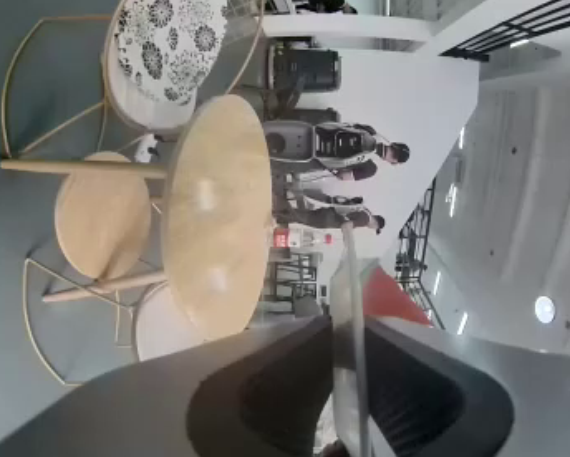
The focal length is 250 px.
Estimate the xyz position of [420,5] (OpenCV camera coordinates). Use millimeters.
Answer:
(2033, -3662, 2721)

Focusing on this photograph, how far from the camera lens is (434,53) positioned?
9.707 feet

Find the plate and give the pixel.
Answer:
[350, 353]

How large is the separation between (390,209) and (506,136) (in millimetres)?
3740

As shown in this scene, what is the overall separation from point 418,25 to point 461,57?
4.455 feet

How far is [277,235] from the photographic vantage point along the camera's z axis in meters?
0.80

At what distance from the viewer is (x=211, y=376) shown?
0.233ft

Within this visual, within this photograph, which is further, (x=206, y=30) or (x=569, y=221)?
(x=569, y=221)

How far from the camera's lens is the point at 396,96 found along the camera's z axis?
3339mm

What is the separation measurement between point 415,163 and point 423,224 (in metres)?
2.52

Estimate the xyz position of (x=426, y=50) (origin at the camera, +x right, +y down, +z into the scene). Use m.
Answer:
(2.110, -2.799, 2.885)

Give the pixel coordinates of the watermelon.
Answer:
(391,300)

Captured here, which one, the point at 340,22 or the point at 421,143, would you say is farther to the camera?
the point at 421,143

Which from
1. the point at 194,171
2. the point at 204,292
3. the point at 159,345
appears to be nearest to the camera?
the point at 194,171

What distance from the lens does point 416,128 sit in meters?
3.50

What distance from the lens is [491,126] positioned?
14.579 ft

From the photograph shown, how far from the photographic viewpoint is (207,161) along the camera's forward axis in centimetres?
44.7

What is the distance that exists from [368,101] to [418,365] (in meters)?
4.10

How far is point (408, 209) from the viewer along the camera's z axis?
4197mm
